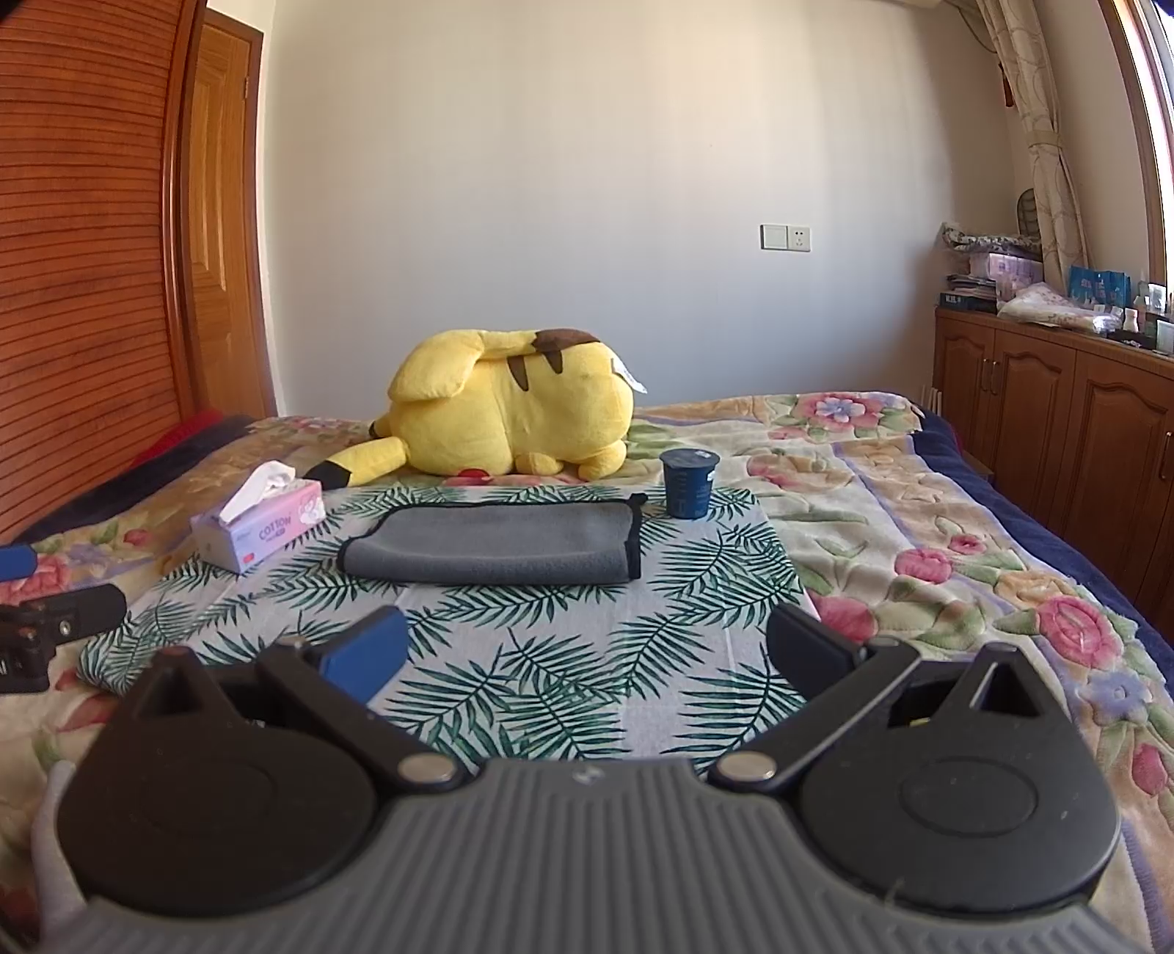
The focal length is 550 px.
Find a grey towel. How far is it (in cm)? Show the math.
Position in the image: (585, 541)
Opposite edges: (340, 552), (638, 538)
Span in the image = √((638 - 340)² + (552 - 538)²) = 298 px
Physical span ≈ 29.7 cm
Distance = focal length × physical span / span in the image = 550 × 29.7 / 298 = 54.8 cm
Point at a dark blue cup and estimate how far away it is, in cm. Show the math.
Position in the image: (687, 465)
Opposite edges: (690, 448), (690, 519)
Span in the image = 519 - 448 = 71 px
Physical span ≈ 8.0 cm
Distance = focal length × physical span / span in the image = 550 × 8.0 / 71 = 62.0 cm
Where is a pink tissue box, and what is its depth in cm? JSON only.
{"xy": [238, 544], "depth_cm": 48.6}
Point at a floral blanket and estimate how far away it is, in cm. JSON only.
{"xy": [886, 544], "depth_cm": 55.2}
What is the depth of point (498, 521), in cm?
59.6
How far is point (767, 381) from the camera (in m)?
1.75
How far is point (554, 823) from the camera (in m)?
0.05
